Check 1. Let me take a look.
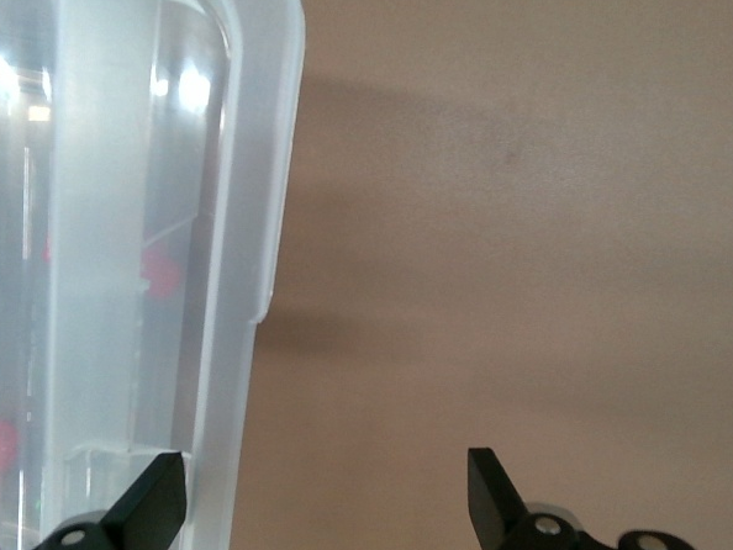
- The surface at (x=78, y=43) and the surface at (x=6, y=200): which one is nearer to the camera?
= surface at (x=78, y=43)
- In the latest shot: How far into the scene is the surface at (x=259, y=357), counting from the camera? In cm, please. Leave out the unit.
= 32.4
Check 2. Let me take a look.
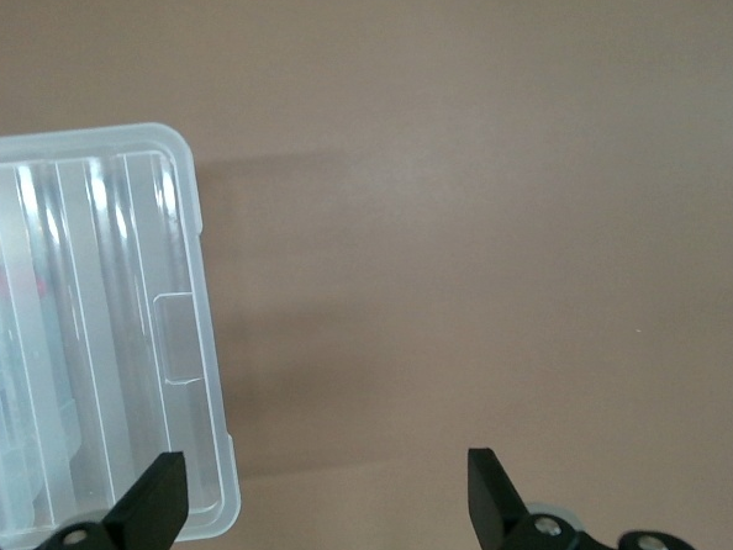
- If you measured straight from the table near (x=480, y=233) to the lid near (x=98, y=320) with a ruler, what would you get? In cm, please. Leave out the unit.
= 50.9
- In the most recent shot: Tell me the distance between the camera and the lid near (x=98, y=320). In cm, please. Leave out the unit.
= 60.5
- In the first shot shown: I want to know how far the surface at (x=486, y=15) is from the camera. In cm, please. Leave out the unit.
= 28.4
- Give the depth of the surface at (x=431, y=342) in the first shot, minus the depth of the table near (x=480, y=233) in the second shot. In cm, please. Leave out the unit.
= -30.9
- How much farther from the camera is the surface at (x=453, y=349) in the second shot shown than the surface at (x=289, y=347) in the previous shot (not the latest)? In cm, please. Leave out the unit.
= 32.2
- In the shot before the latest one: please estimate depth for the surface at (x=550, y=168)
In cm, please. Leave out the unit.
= 30.2
